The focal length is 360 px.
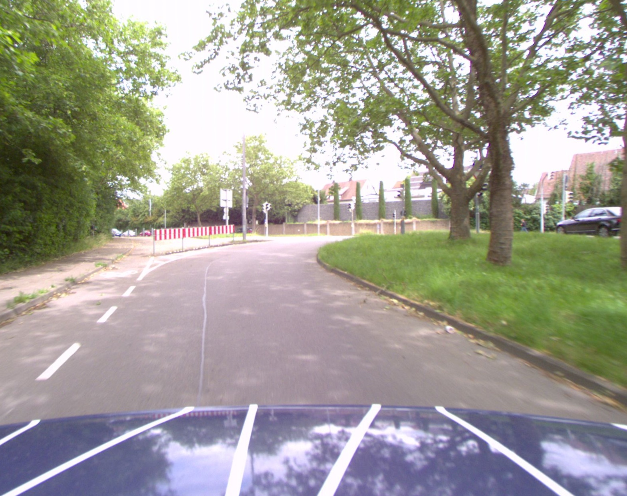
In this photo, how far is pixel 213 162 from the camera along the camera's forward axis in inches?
1924

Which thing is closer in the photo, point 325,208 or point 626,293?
point 626,293

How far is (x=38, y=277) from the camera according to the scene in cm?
899

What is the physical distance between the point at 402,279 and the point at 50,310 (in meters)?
6.92

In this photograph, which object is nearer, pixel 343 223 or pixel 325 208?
pixel 343 223

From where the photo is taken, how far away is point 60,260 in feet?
43.4

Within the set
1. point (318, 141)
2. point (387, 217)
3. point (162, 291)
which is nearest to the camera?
point (162, 291)

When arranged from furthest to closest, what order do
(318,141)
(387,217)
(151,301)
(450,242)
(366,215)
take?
(366,215), (387,217), (318,141), (450,242), (151,301)

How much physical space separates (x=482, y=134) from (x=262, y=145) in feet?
129

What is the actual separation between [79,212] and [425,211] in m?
43.8

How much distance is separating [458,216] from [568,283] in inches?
305

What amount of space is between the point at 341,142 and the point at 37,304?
1018 centimetres

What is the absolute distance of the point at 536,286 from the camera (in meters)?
7.64

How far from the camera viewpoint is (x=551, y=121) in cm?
2053

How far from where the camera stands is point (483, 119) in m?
9.14

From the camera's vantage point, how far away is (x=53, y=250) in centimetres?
1251

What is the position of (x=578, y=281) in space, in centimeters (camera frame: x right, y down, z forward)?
(517, 63, 835)

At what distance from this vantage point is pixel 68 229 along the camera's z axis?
46.7 feet

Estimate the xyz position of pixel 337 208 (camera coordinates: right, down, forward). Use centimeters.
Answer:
(310, -609, 5594)

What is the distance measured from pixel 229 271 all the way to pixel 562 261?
8.96 metres

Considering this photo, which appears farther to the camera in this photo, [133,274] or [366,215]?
[366,215]

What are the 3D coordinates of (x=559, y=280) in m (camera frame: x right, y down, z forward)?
(4.83, 0.61, 8.35)

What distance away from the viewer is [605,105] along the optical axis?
646 inches
